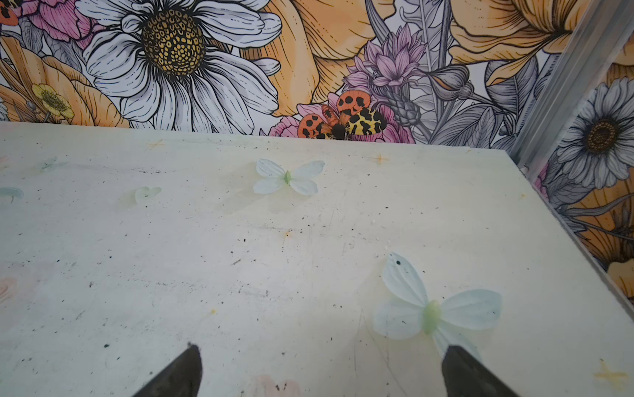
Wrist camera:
Relative to point (173, 346), point (35, 110) is further back by 30.6 centimeters.
Of point (539, 286) and point (43, 108), the one with the larger depth is point (43, 108).
Comparing point (125, 307) with point (276, 119), the object at greater depth is point (276, 119).
The z-distance from the camera to point (129, 279) is 23.6 centimeters.
